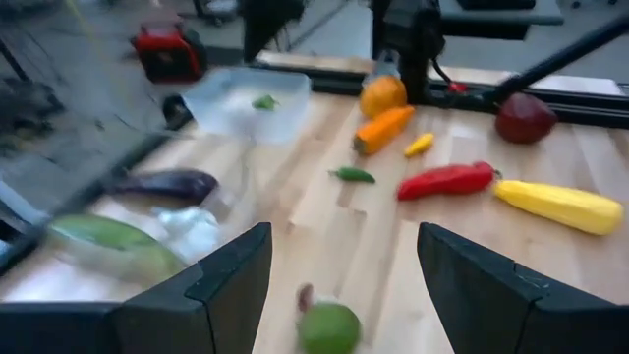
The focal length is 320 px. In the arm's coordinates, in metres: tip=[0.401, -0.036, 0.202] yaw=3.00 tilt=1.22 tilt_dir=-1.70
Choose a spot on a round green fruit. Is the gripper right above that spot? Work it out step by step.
Round green fruit: pixel (330, 324)
Going straight down, the gripper lands: below the picture
Error right in the picture ≈ -0.004 m
Error up in the picture ≈ 0.050 m
Picture right, in the arm's axes = (cos(yaw), sin(yaw)) = (cos(3.00), sin(3.00)) = (-0.990, 0.141)
Picture up, in the arm's axes = (-sin(yaw), cos(yaw)) = (-0.141, -0.990)
Move = error right × picture right + error up × picture up = -0.004 × (-0.990, 0.141) + 0.050 × (-0.141, -0.990) = (-0.003, -0.050) m
Target = tip + move = (0.401, -0.036) + (-0.003, -0.050) = (0.398, -0.086) m
Length of the move = √((-0.003)² + (-0.050)²) = 0.050 m
Lined up (within 0.02 m)? 0.050 ≥ 0.02, so no
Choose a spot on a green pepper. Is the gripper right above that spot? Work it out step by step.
Green pepper: pixel (350, 173)
Going straight down, the gripper lands: below the picture
Error right in the picture ≈ 0.029 m
Error up in the picture ≈ 0.269 m
Picture right, in the arm's axes = (cos(yaw), sin(yaw)) = (cos(3.00), sin(3.00)) = (-0.990, 0.141)
Picture up, in the arm's axes = (-sin(yaw), cos(yaw)) = (-0.141, -0.990)
Move = error right × picture right + error up × picture up = 0.029 × (-0.990, 0.141) + 0.269 × (-0.141, -0.990) = (-0.067, -0.262) m
Target = tip + move = (0.401, -0.036) + (-0.067, -0.262) = (0.334, -0.298) m
Length of the move = √((-0.067)² + (-0.262)²) = 0.270 m
Lined up (within 0.02 m)? 0.270 ≥ 0.02, so no
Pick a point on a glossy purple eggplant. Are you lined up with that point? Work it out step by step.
Glossy purple eggplant: pixel (187, 185)
Going straight down, the gripper lands: below the picture
Error right in the picture ≈ -0.179 m
Error up in the picture ≈ 0.230 m
Picture right, in the arm's axes = (cos(yaw), sin(yaw)) = (cos(3.00), sin(3.00)) = (-0.990, 0.141)
Picture up, in the arm's axes = (-sin(yaw), cos(yaw)) = (-0.141, -0.990)
Move = error right × picture right + error up × picture up = -0.179 × (-0.990, 0.141) + 0.230 × (-0.141, -0.990) = (0.145, -0.253) m
Target = tip + move = (0.401, -0.036) + (0.145, -0.253) = (0.546, -0.289) m
Length of the move = √(0.145² + (-0.253)²) = 0.292 m
Lined up (within 0.02 m)? 0.292 ≥ 0.02, so no
